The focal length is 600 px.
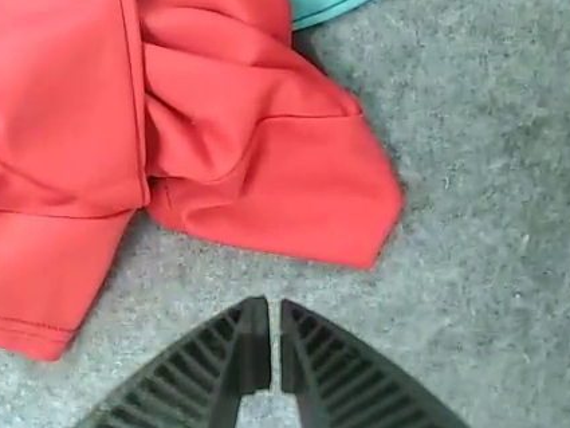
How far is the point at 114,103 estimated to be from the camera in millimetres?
213

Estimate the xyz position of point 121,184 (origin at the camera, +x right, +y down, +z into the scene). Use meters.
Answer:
(-0.061, -0.011, 0.226)

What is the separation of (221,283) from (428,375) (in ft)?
0.327

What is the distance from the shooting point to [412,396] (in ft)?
0.322

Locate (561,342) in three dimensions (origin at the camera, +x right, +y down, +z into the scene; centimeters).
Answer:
(11.9, 5.6, 25.8)

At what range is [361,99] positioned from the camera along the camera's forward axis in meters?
0.262

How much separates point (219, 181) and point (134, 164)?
0.109 ft

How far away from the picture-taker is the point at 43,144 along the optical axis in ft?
0.696

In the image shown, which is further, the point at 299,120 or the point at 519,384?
the point at 519,384

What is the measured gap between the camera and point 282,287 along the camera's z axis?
0.269 meters

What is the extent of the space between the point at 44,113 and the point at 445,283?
17.3 centimetres

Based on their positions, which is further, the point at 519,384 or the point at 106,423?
the point at 519,384

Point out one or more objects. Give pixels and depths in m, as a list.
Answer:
- red shirt (79, 93): 0.208 m

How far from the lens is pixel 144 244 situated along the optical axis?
274mm

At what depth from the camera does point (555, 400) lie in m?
0.260

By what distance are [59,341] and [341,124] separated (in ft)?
0.500

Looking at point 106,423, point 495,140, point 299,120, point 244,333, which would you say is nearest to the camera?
point 106,423

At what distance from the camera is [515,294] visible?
259 millimetres
